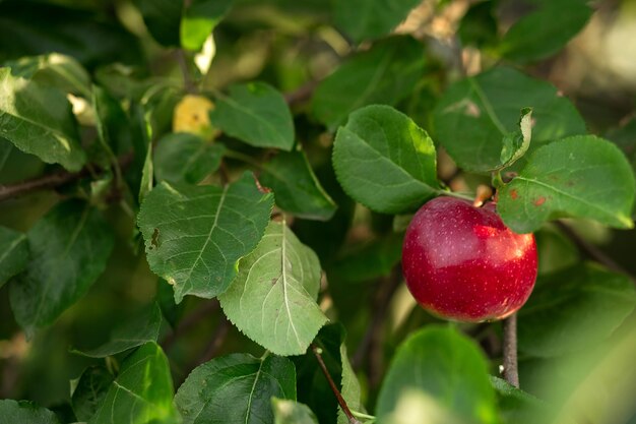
What's the z-distance of the red apple at [467, 261] from the camera? No need to be exact. Spell it out.
twenty-four inches
Does the red apple at [467, 261] have a width larger than 1.1 inches? Reply YES or NO.
YES
Grasp planning: width of the green leaf at [499, 116]? No need to be exact. Spell it out.
two inches
From where this photo was taken, how far away is the green leaf at [499, 116]? No need to be exact. Spell it out.
twenty-eight inches
